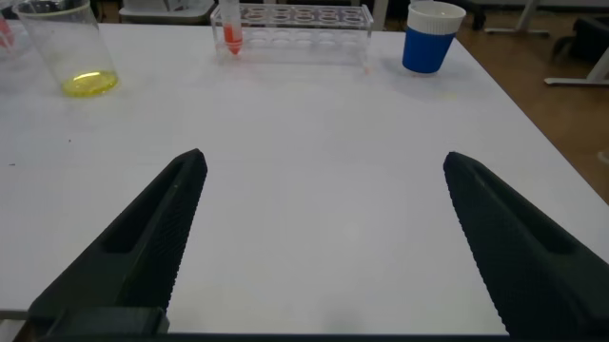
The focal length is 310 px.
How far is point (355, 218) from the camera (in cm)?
28.3
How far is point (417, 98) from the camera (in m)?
0.437
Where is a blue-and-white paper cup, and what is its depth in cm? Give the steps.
Position in the image: (428, 60)
Opposite edges: (406, 33), (452, 40)
Span in the image = √((452 − 406)² + (40 − 33)²) = 47 px
Actual span ≈ 6.5 cm
Depth = focal length × actual span ÷ span in the image = 310 × 6.5 ÷ 47 = 42.9 cm
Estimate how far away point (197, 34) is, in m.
0.590
